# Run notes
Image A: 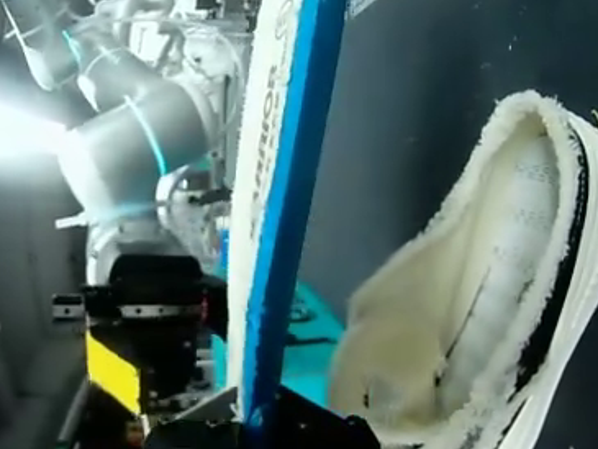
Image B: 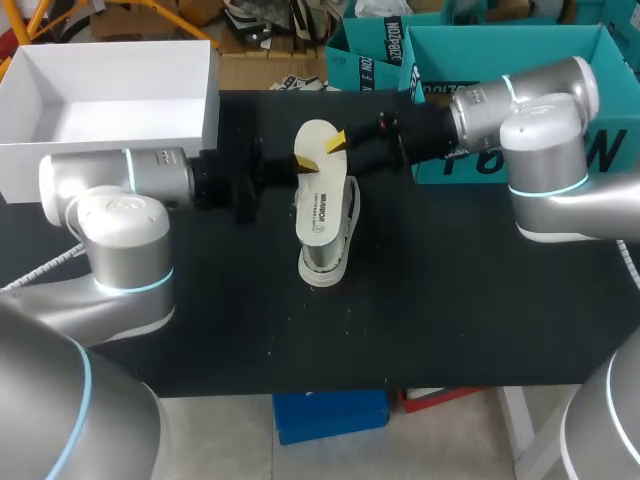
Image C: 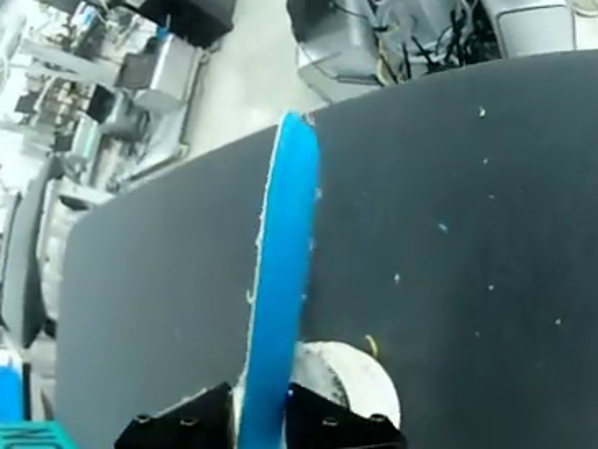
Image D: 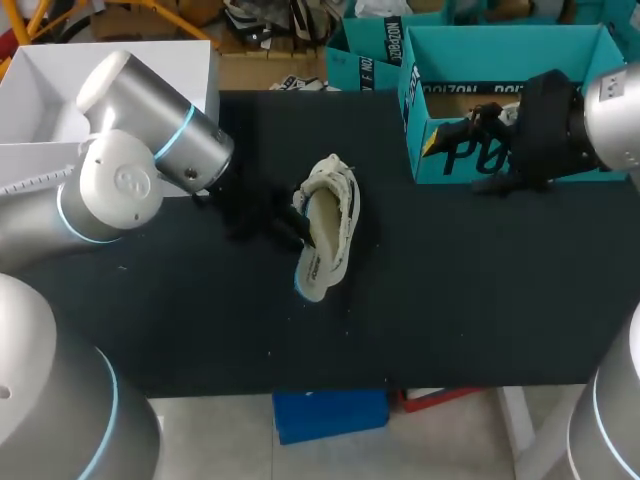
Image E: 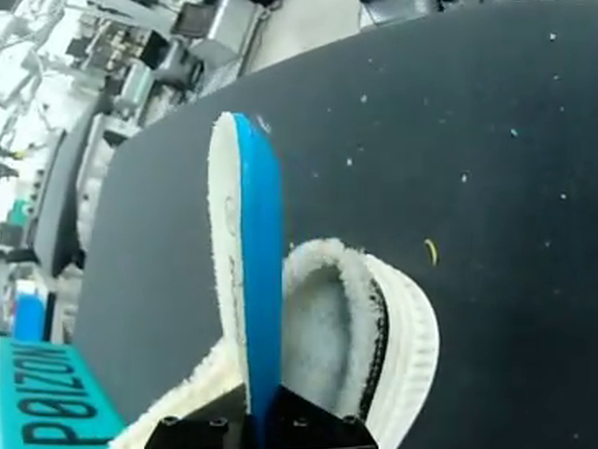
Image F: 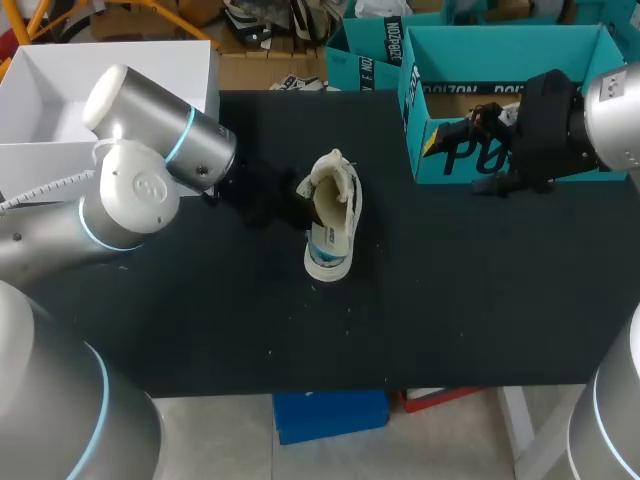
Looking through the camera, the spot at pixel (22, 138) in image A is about 1986 mm away.
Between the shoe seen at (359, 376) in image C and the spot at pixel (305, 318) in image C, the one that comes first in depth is the shoe seen at (359, 376) in image C.
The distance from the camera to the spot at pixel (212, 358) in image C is 239 mm.
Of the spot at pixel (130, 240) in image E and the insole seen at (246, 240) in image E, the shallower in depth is the insole seen at (246, 240) in image E.
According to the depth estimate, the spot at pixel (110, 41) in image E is 2956 mm from the camera.
